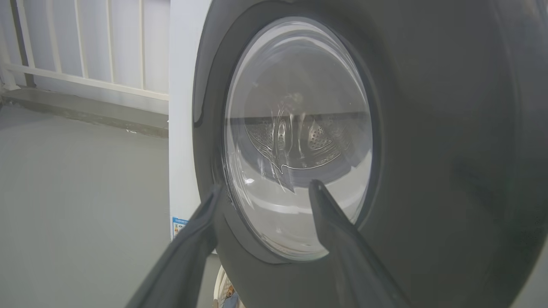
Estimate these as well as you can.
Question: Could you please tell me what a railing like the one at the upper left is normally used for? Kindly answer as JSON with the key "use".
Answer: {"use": "keeping people from falling over an edge"}

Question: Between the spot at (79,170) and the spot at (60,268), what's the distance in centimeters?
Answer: Straight-line distance, the spot at (79,170) to the spot at (60,268): 52.8 cm.

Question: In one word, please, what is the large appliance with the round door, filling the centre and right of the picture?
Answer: Washer

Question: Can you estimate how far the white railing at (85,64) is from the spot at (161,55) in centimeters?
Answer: Measured in 3D, the distance from the spot at (161,55) to the white railing at (85,64) is 50.6 cm.

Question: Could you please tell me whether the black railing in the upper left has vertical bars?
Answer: Yes, but the railing is white.

